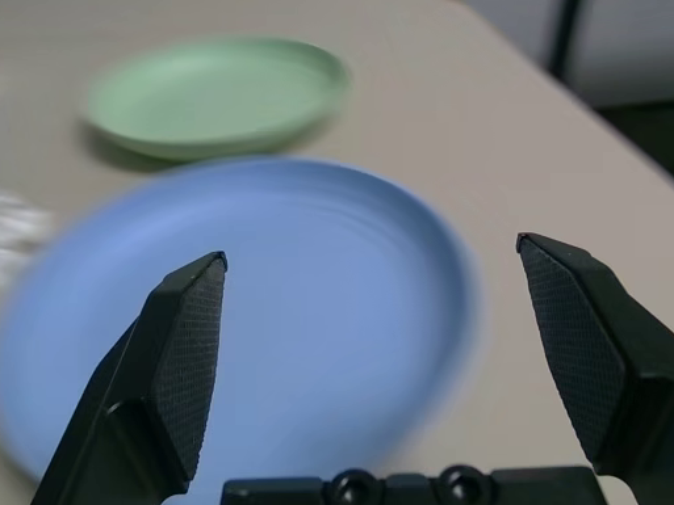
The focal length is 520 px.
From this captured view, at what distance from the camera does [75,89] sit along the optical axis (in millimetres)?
445

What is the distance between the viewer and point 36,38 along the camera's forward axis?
538 millimetres

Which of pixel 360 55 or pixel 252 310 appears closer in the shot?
pixel 252 310

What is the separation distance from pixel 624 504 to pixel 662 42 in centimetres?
161.1

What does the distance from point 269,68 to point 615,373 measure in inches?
16.04

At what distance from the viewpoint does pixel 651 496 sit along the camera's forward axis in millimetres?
83

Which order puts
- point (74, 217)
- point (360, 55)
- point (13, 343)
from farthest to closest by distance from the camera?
point (360, 55)
point (74, 217)
point (13, 343)

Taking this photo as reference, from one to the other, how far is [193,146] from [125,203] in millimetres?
64

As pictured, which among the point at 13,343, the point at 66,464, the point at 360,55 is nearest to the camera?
the point at 66,464

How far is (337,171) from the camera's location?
0.293m

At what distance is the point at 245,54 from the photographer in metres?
0.448

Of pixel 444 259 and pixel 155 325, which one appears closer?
pixel 155 325

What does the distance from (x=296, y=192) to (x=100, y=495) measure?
0.236 metres

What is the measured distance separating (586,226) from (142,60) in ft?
1.188

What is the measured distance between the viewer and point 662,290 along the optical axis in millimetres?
254

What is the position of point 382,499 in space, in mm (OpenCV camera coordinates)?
(6, 31, 66)

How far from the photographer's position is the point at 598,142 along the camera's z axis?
0.347 m

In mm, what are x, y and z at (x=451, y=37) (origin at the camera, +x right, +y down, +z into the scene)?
(109, -206, 484)

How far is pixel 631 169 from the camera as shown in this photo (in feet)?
1.068

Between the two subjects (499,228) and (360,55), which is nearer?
(499,228)

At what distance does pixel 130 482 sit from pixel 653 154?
5.119 feet

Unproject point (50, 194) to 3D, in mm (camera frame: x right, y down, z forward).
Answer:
(-187, -38, 331)

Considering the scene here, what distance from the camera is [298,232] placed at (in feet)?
0.940
